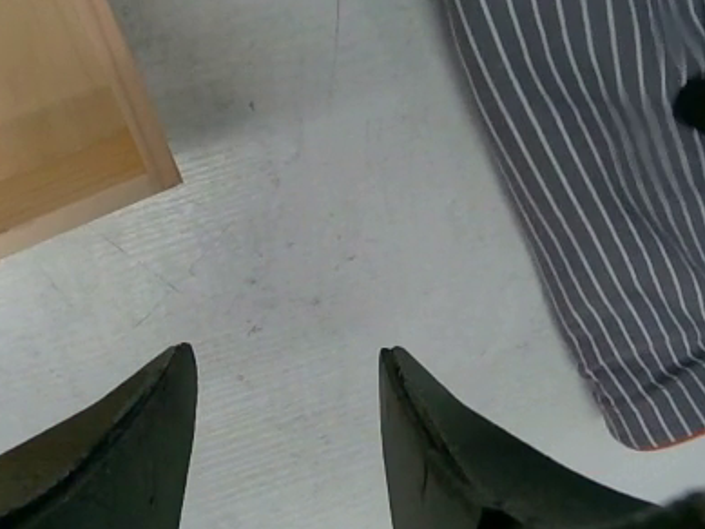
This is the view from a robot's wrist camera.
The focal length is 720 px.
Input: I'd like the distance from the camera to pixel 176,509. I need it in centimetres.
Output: Roughly 12.3 cm
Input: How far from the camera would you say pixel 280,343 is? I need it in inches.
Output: Roughly 10.2 in
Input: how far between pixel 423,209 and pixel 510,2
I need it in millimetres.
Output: Roughly 73 mm
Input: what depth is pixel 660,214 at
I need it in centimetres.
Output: Roughly 27.9 cm
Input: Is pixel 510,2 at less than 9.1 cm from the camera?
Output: No
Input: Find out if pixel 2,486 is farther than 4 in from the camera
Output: No
